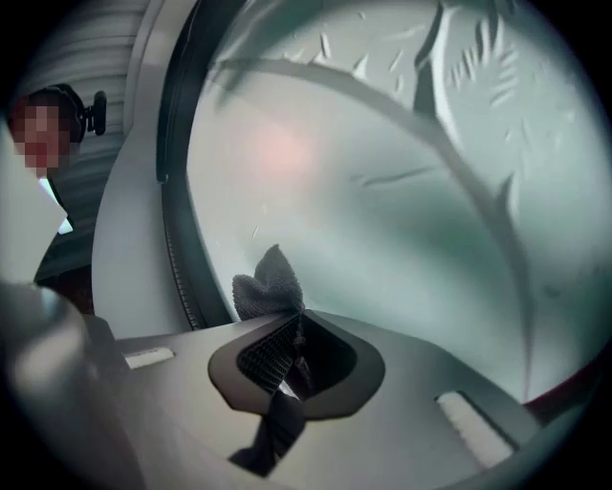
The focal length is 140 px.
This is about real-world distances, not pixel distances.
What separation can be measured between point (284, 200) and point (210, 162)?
20.8 centimetres

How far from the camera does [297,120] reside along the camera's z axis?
78 millimetres

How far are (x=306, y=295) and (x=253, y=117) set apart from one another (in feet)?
0.55

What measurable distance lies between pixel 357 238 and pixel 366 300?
36mm

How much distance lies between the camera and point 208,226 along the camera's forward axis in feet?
0.87

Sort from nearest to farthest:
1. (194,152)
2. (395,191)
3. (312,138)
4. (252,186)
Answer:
(395,191) < (312,138) < (252,186) < (194,152)

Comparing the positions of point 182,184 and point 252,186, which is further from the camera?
point 182,184

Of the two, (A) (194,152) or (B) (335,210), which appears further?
(A) (194,152)

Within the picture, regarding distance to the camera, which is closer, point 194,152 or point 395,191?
point 395,191

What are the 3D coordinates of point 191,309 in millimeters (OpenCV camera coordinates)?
(-282, 164, 280)

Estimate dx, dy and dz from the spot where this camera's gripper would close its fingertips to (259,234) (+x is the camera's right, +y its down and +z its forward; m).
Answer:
(-0.038, -0.061, 0.029)

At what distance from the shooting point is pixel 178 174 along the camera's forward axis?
0.42 meters

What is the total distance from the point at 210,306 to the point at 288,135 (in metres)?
0.39

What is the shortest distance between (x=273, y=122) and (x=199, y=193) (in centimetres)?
29.9

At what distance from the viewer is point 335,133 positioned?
0.07m

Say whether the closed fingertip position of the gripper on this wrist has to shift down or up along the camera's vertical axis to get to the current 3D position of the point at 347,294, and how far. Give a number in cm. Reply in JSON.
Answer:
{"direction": "up", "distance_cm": 2.2}

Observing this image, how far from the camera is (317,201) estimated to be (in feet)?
0.27

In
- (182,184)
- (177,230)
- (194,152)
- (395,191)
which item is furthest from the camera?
(182,184)

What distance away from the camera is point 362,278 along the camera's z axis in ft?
0.24

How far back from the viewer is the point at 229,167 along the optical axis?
0.16 m

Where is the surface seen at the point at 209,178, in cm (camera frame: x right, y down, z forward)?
(-17.1, -11.4, 21.5)

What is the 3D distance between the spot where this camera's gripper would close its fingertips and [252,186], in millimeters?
117

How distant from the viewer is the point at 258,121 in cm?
10.3

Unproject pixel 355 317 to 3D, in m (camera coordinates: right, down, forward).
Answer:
(0.031, 0.047, 0.083)

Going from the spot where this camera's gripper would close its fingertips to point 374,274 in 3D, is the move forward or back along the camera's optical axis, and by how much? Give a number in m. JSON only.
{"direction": "back", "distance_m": 0.037}

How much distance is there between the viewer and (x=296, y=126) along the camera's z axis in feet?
0.26

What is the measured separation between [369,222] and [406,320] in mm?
55
